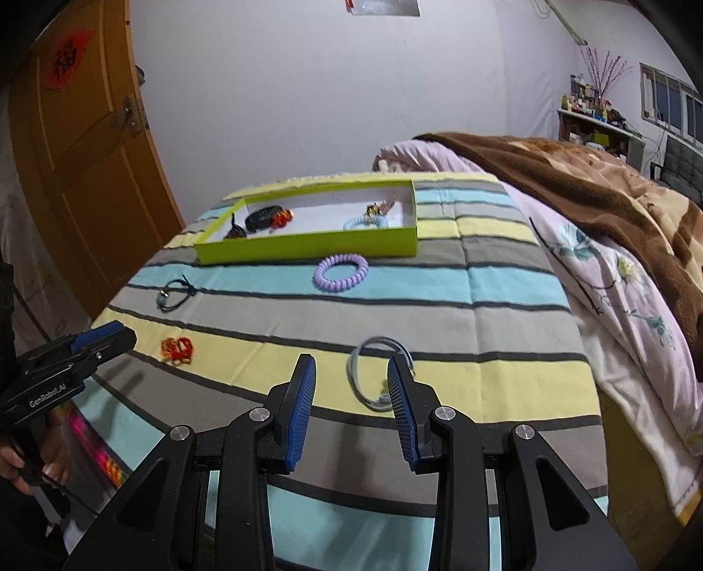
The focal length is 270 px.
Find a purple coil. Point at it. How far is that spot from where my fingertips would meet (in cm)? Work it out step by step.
Where the fingertips would meet: pixel (351, 369), depth ≈ 12.9 cm
Purple coil: pixel (320, 282), depth ≈ 24.6 cm
Ahead = object depth - fingertip depth = 24.6 - 12.9 = 11.7 cm
Right of the fingertips ≈ -2.7 cm
Down from the fingertips ≈ -4.8 cm
Distance = √(ahead² + right² + down²) = √(11.7² + (-2.7)² + (-4.8)²) = 12.9 cm
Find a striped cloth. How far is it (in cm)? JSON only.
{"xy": [479, 312], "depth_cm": 19.5}
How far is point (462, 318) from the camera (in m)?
0.195
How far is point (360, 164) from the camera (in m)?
1.339
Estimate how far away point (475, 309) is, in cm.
19.8
